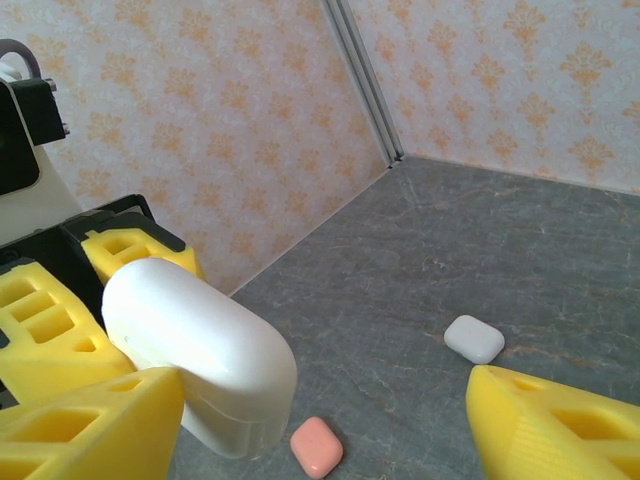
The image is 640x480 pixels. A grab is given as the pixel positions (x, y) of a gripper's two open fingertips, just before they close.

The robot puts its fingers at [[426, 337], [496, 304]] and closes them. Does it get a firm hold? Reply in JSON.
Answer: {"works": false, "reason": "slips"}

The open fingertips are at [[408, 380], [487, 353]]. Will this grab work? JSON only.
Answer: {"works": false, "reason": "finger_hits_object"}

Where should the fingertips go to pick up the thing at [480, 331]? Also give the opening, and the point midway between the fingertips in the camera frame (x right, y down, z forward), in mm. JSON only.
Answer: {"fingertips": [[457, 364], [491, 324]], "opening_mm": 63, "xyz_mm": [165, 118, 427]}

